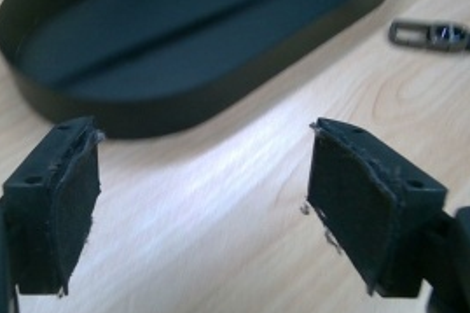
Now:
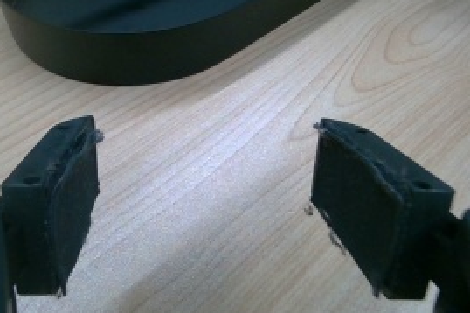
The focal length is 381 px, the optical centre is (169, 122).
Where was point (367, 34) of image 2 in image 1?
[357, 88]
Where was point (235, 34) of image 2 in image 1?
[227, 92]
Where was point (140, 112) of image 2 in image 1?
[135, 170]
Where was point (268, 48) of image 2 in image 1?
[260, 102]
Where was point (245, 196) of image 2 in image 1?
[231, 262]
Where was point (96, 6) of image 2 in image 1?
[97, 54]
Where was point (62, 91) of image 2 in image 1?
hidden
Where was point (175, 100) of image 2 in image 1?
[169, 158]
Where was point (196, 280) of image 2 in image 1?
out of view
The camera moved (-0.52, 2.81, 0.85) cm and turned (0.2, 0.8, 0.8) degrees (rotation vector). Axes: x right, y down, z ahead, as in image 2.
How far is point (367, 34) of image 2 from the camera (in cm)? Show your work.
In image 1: (357, 88)
Lens distortion: small
With the camera's turn undone = (357, 88) rotated by (-0.2, -0.8, -0.8) degrees = (350, 87)
Disparity in y = 87 - 34 = 53 px
Pixels from centre = 87 - 122 = -35 px
Depth = (focal length × move down - pixels from centre × move ahead) / disparity = (381 × 2.81 - (-35) × 0.85) / 53 = (1070.61 - (-29.75)) / 53 = 1100.36 / 53 = 20.8 cm
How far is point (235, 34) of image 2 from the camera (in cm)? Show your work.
In image 1: (227, 92)
Lens distortion: small
With the camera's turn undone = (227, 92) rotated by (-0.2, -0.8, -0.8) degrees = (221, 93)
Disparity in y = 93 - 34 = 59 px
Pixels from centre = 93 - 122 = -29 px
Depth = (focal length × move down - pixels from centre × move ahead) / disparity = (381 × 2.81 - (-29) × 0.85) / 59 = (1070.61 - (-24.65)) / 59 = 1095.26 / 59 = 18.6 cm
